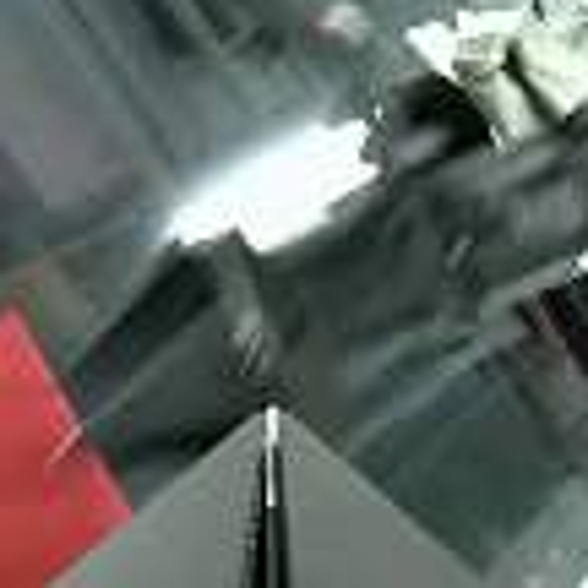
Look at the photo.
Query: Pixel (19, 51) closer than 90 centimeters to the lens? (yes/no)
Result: Yes.
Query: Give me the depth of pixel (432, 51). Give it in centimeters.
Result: Roughly 97.7 centimeters.
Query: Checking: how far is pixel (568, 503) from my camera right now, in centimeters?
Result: Roughly 86.0 centimeters.
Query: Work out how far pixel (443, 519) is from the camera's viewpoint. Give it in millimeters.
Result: Roughly 782 millimeters.
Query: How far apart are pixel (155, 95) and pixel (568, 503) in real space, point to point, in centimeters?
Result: Roughly 37.5 centimeters.
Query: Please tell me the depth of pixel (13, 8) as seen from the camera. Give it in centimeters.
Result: Roughly 74.0 centimeters.
